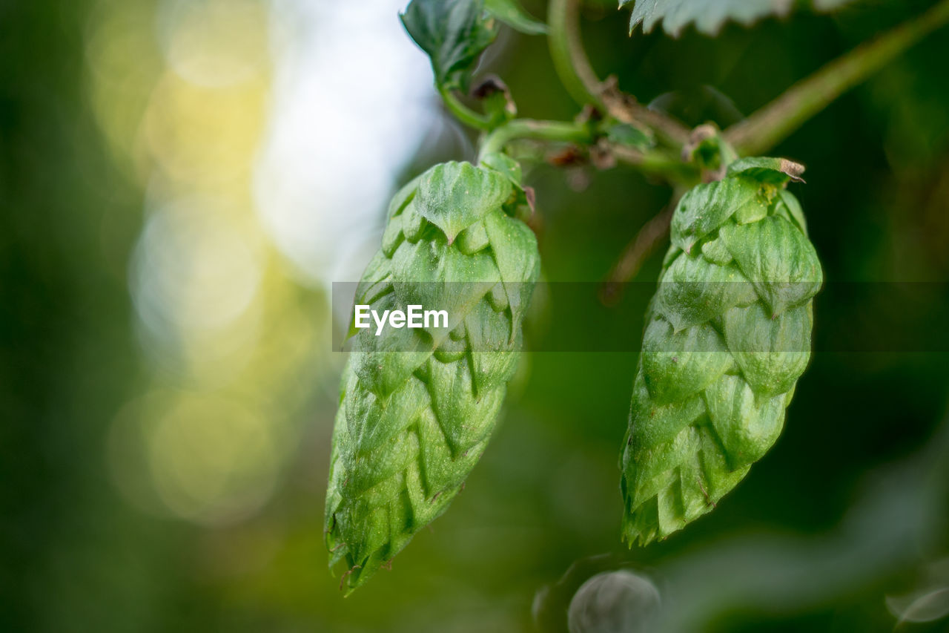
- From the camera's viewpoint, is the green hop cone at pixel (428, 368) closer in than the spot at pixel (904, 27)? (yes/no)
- Yes
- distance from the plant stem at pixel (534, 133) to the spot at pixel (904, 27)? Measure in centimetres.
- 6.1 centimetres
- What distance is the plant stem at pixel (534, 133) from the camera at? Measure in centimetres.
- 9.5 centimetres
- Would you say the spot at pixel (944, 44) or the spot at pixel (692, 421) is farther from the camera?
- The spot at pixel (944, 44)
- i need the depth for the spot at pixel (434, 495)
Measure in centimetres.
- 7.7 centimetres
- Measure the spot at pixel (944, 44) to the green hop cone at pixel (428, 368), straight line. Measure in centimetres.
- 10.1 centimetres
